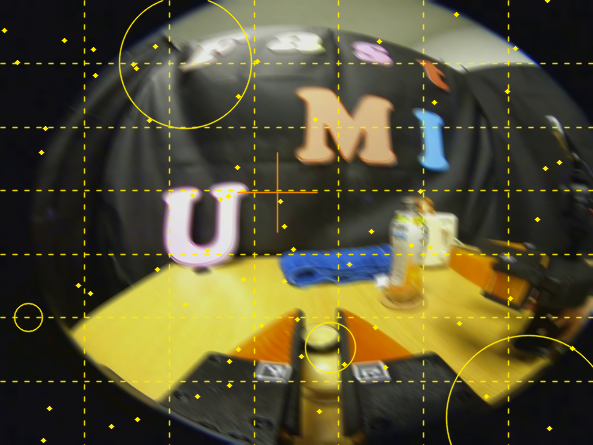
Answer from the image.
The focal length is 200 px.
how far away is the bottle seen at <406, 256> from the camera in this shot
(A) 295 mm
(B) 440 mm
(A)
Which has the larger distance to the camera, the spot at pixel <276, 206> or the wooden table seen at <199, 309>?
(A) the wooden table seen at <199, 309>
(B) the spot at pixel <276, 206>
(B)
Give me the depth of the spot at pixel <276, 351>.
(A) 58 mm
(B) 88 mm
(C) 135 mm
(B)
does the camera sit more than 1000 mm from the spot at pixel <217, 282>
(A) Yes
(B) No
(B)
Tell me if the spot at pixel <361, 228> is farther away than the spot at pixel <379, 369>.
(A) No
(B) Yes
(B)
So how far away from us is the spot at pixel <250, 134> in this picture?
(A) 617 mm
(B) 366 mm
(A)
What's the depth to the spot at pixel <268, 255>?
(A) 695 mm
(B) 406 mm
(A)
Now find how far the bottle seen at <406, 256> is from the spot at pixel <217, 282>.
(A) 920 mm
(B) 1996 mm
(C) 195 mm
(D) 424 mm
(D)
